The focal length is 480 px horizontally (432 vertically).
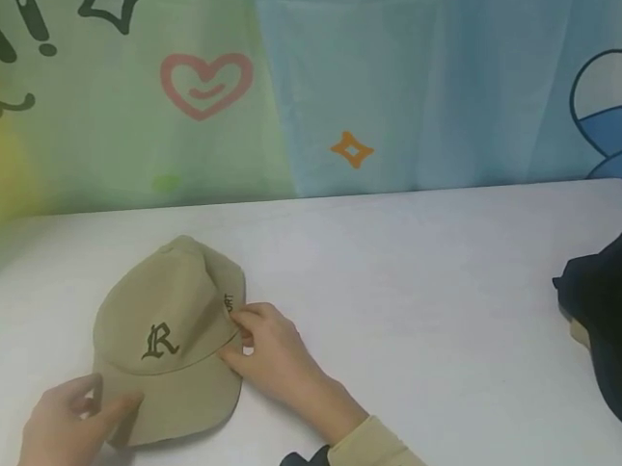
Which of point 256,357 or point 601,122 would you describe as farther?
point 601,122

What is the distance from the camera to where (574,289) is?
575 mm

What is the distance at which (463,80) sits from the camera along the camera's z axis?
0.584 meters

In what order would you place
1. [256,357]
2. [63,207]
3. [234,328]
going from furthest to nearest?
[63,207] → [234,328] → [256,357]

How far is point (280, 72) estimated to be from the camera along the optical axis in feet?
1.923

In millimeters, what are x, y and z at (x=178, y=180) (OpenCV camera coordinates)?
(-205, -92, 737)

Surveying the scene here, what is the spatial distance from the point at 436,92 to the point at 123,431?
0.558 metres

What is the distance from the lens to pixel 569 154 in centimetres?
71.5

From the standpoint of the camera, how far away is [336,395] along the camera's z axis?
46.0 cm

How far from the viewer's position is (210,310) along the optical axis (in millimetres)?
563

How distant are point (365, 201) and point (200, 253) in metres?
0.278

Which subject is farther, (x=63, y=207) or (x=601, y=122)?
(x=63, y=207)

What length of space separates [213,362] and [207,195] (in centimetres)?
32.6

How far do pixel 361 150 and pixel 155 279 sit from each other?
336 millimetres

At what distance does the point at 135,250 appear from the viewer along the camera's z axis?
706 mm

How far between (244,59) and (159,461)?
0.519 metres

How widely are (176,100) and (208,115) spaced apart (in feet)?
0.155

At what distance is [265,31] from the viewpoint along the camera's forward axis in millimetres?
549

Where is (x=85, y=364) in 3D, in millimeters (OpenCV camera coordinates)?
(-286, 186, 617)

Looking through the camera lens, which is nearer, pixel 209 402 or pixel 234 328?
pixel 209 402

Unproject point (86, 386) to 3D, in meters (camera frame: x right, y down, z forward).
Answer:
(-0.236, 0.180, 0.514)

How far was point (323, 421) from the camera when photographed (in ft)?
1.488

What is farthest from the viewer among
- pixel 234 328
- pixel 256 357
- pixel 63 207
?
pixel 63 207
